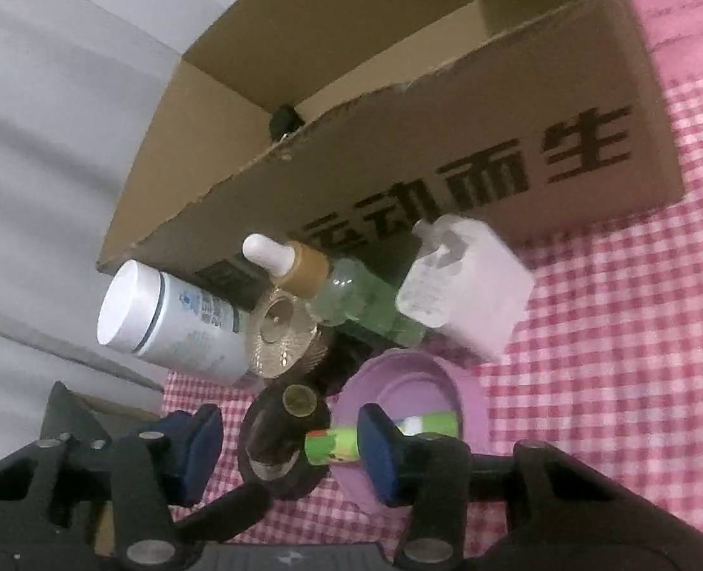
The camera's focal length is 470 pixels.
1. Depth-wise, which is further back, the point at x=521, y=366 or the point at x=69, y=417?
the point at x=69, y=417
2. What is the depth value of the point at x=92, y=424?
708 millimeters
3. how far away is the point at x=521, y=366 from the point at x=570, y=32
119 millimeters
